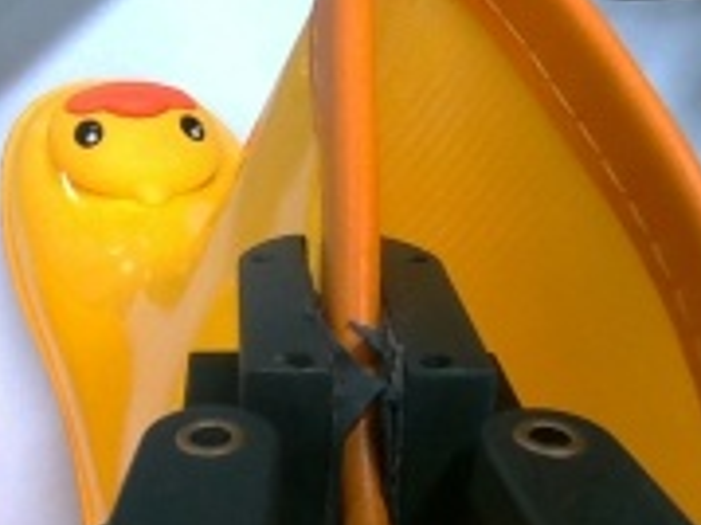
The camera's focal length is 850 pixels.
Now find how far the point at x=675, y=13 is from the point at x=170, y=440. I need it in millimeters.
around 386 mm

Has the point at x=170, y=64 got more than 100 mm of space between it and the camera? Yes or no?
yes

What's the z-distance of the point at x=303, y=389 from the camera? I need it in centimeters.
around 8.4 cm

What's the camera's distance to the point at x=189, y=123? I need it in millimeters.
around 260 mm

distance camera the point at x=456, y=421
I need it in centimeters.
around 8.6 cm

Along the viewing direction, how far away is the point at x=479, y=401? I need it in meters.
around 0.085 m

